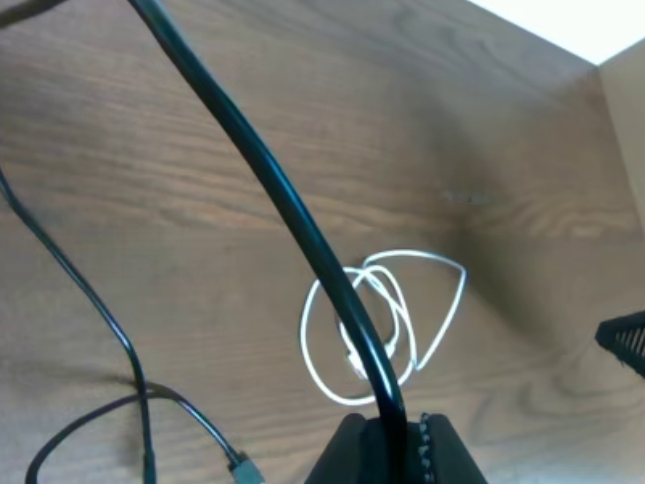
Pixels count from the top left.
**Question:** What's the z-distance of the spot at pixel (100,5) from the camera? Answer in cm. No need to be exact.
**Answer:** 41 cm

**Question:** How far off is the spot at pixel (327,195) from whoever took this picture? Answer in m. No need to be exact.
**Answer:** 0.48 m

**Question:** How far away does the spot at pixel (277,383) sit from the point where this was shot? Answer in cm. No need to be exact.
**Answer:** 40 cm

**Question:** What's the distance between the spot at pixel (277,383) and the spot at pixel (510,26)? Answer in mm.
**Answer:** 673 mm

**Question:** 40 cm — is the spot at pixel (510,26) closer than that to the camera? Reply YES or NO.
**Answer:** NO

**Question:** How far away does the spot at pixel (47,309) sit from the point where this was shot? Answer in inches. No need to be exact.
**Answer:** 13 in

